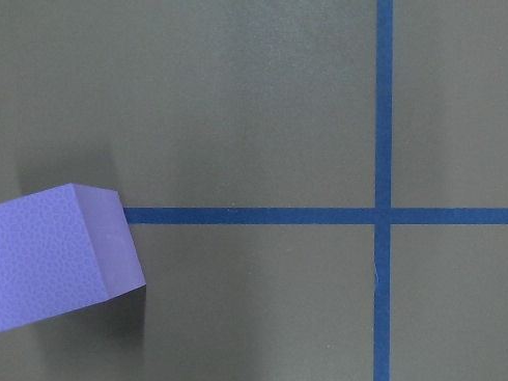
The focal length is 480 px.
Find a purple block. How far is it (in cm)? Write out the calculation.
Position in the image: (54, 253)
Edges: (34, 194), (70, 310)
Size in pixels = √((70 - 34)² + (310 - 194)²) = 121 px
True size ≈ 5.9 cm
Distance = focal length × true size / size in pixels = 480 × 5.9 / 121 = 23.4 cm
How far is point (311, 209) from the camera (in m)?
0.302
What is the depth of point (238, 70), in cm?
29.9
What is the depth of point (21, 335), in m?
0.305
